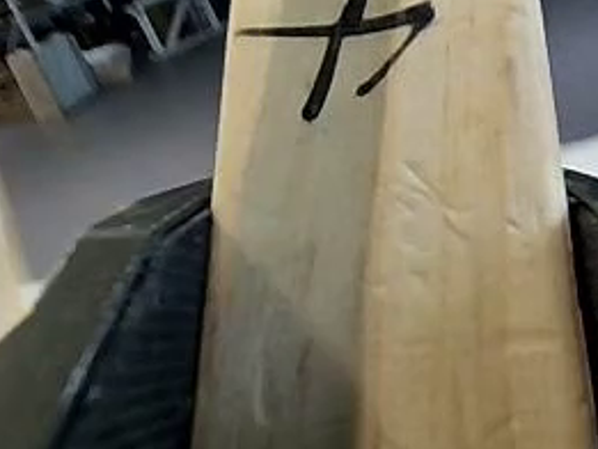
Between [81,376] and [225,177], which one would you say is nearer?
[81,376]

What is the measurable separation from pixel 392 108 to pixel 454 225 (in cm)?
1.7

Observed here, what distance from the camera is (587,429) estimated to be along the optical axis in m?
0.07

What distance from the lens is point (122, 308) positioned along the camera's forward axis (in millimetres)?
67

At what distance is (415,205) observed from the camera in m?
0.08

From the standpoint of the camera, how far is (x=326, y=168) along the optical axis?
0.09m

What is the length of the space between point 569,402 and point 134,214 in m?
0.05

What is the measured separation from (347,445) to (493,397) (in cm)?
1.6

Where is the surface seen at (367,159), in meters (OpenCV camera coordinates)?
(0.008, -0.008, 0.083)

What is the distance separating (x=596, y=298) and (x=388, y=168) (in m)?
0.03

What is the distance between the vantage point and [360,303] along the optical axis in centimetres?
7.8

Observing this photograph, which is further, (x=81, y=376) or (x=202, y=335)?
(x=202, y=335)

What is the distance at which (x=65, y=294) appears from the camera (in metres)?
0.07

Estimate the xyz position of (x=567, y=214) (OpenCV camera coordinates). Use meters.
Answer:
(0.031, -0.001, 0.077)

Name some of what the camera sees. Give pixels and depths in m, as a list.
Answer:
- held leg [383,214]: 0.081 m

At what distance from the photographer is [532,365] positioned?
7.2 centimetres

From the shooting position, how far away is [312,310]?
0.261ft
